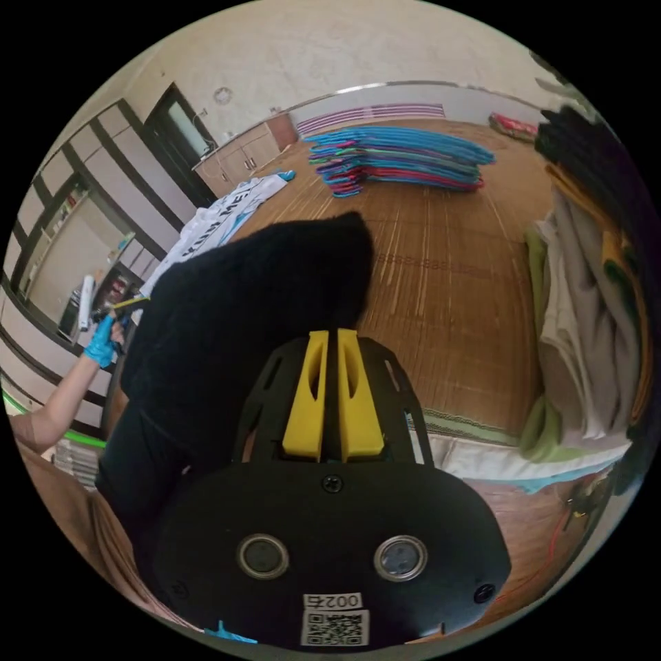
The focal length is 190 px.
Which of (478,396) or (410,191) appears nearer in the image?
(478,396)

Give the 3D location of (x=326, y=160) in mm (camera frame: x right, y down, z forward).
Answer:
(-12, -322, 273)

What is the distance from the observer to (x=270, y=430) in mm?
63

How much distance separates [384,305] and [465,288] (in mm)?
103

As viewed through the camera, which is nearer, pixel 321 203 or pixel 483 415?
pixel 483 415

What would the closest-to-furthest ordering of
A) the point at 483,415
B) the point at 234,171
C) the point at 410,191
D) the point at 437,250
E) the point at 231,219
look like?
the point at 483,415 < the point at 437,250 < the point at 410,191 < the point at 231,219 < the point at 234,171

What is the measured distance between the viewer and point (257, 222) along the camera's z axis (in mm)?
431

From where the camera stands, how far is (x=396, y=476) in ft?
0.148

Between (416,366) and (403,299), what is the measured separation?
8.0 cm

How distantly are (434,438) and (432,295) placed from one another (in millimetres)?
152

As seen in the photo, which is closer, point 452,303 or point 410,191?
point 452,303

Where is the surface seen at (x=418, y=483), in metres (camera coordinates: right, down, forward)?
(0.025, 0.043, 0.043)

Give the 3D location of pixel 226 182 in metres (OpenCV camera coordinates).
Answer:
(-1.134, -1.609, 1.492)

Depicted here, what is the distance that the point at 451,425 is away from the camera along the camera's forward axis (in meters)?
0.144

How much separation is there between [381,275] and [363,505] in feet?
0.781

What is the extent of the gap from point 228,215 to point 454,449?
0.834 m

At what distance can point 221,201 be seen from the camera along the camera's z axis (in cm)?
69.4

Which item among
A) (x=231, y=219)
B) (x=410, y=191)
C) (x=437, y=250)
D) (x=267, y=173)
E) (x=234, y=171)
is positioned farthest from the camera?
(x=234, y=171)

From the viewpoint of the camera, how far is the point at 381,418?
68mm

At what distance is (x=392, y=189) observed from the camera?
333 mm

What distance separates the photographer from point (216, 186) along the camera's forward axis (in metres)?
1.546

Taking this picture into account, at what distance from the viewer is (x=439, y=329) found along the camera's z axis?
0.185m

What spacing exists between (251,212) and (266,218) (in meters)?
0.111
